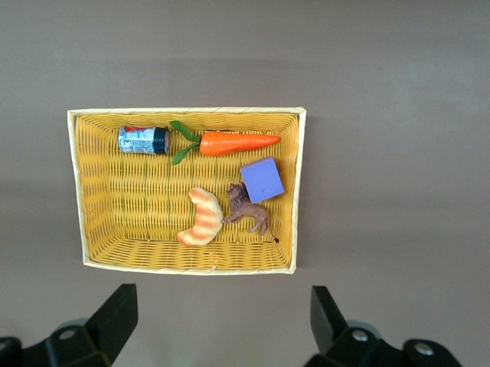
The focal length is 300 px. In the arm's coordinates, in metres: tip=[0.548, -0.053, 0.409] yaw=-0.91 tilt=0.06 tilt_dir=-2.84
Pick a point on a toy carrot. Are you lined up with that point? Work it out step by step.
Toy carrot: at (213, 144)
Where the gripper would land: (243, 181)
Gap right in the image: about -0.051 m
Gap up in the image: about 0.068 m
Image right, in the arm's axes = (cos(yaw), sin(yaw)) = (cos(-0.91), sin(-0.91)) = (0.614, -0.790)
Image up, in the arm's axes = (-sin(yaw), cos(yaw)) = (0.790, 0.614)
Move = gap right * image right + gap up * image up = -0.051 * (0.614, -0.790) + 0.068 * (0.790, 0.614) = (0.022, 0.082) m
Goal = tip + move = (0.548, -0.053) + (0.022, 0.082) = (0.570, 0.029) m
Distance to move = sqrt(0.022^2 + 0.082^2) = 0.085 m
Lined up (within 0.02 m)? 0.085 >= 0.02, so no
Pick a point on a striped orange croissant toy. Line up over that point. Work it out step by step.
Striped orange croissant toy: at (208, 222)
Where the gripper would land: (243, 181)
Gap right in the image: about -0.064 m
Gap up in the image: about -0.072 m
Image right, in the arm's axes = (cos(yaw), sin(yaw)) = (cos(-0.91), sin(-0.91)) = (0.614, -0.790)
Image up, in the arm's axes = (-sin(yaw), cos(yaw)) = (0.790, 0.614)
Move = gap right * image right + gap up * image up = -0.064 * (0.614, -0.790) + (-0.072) * (0.790, 0.614) = (-0.096, 0.006) m
Goal = tip + move = (0.548, -0.053) + (-0.096, 0.006) = (0.452, -0.047) m
Distance to move = sqrt((-0.096)^2 + 0.006^2) = 0.096 m
Lined up already (within 0.02 m)? 0.096 >= 0.02, so no
